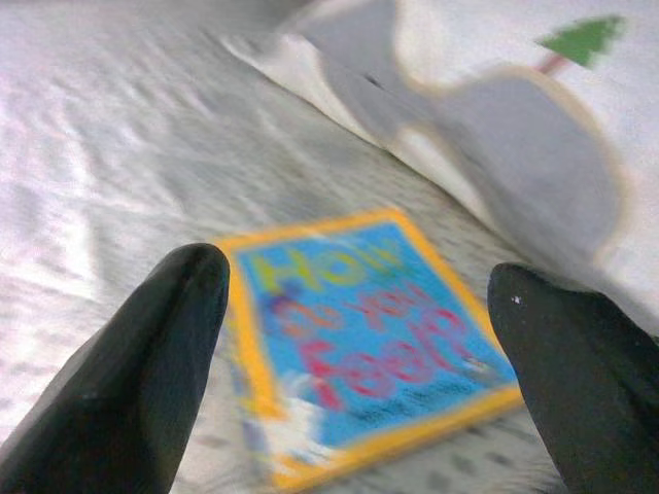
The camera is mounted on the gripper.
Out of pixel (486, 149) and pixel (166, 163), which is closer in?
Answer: pixel (486, 149)
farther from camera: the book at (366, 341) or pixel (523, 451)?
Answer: book at (366, 341)
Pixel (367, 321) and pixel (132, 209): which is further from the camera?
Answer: pixel (132, 209)
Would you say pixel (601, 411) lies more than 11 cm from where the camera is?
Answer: No.
